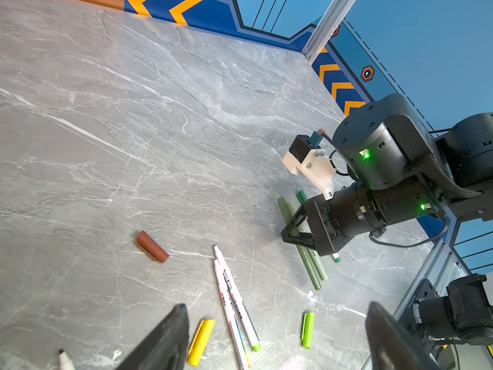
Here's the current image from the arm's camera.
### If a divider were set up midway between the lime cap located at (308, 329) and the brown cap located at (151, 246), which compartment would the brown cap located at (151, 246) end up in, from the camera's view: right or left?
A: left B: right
A: left

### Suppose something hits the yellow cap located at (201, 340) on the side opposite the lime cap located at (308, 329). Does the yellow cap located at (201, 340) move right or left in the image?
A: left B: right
B: right

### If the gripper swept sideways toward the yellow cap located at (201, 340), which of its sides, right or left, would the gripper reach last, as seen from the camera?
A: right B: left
B: left

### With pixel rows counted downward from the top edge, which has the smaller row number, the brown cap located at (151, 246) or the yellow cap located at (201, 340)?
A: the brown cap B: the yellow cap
A: the brown cap

